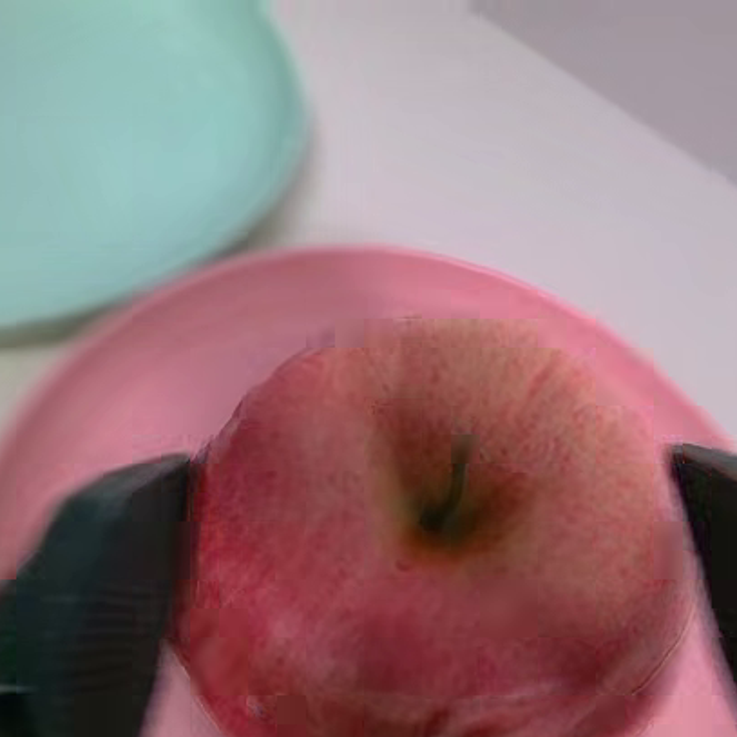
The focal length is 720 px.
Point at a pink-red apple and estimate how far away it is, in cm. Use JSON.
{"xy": [439, 605], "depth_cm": 8.4}
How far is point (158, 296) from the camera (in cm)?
18.0
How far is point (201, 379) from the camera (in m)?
0.184
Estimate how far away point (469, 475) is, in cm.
9.7
